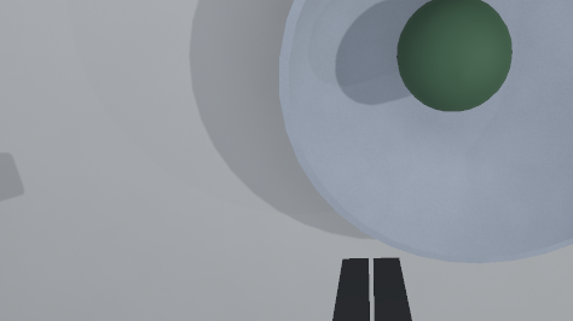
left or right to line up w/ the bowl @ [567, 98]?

right

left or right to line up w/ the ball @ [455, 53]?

right

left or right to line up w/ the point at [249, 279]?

left

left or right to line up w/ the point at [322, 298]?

left

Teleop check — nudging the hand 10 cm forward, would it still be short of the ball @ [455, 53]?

no

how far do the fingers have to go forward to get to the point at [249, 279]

approx. 4.7 in

